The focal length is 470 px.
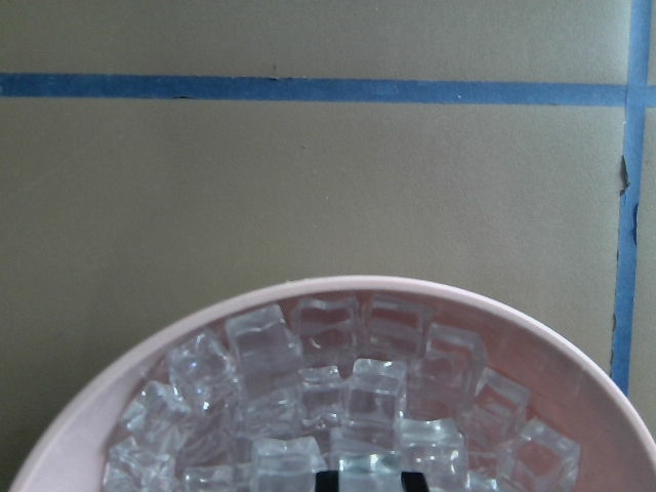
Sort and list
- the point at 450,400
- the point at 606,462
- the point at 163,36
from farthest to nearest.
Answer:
the point at 163,36, the point at 450,400, the point at 606,462

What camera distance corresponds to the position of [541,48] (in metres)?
0.220

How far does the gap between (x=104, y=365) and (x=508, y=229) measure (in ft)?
0.656

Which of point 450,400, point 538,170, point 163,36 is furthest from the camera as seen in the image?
point 538,170

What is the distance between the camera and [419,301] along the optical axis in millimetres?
167

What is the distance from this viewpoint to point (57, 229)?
0.210 meters

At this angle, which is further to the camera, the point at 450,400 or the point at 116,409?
the point at 450,400

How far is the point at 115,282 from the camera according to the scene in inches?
8.43

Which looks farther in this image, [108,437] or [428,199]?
[428,199]

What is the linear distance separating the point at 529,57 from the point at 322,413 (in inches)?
7.21

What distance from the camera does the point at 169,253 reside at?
215mm

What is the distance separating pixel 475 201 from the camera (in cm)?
22.5

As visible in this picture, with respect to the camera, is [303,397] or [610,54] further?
[610,54]

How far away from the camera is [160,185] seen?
0.212 metres

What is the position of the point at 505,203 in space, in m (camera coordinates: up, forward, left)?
(0.020, 0.226, -0.084)

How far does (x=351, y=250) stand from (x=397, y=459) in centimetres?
9.5

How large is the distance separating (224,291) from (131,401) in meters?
0.067

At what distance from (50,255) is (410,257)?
163 millimetres

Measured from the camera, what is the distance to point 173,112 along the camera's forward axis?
8.23 inches

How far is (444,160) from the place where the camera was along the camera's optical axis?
22.2 centimetres

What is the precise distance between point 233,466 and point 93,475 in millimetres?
48

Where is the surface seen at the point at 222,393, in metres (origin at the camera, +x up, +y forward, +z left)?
(-0.053, 0.169, 0.038)

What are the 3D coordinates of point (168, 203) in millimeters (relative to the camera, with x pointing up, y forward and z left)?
(18, 213, 72)
